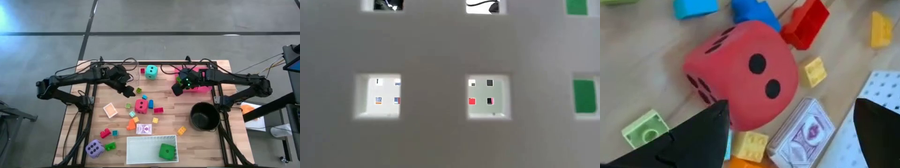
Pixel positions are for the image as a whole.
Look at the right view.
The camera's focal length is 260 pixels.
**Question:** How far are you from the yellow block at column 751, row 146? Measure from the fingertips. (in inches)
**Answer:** The gap is 7.7 inches.

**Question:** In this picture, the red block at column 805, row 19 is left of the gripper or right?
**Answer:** Should be right.

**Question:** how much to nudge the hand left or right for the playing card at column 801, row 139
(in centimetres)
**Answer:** 2.9 centimetres to the right.

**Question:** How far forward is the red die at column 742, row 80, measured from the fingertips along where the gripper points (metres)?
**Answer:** 0.096 metres ahead.

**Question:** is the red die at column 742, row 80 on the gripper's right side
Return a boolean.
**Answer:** False

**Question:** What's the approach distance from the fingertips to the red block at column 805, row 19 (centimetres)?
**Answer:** Close to 21.3 centimetres.

